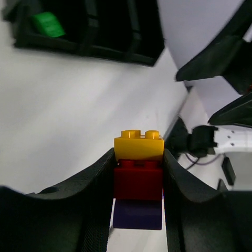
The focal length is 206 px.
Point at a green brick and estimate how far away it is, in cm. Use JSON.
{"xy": [48, 23], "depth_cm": 36.3}
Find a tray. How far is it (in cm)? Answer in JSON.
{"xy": [85, 31], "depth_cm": 37.1}
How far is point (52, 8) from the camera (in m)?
0.392
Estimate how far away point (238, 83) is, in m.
0.227
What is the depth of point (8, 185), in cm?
30.9
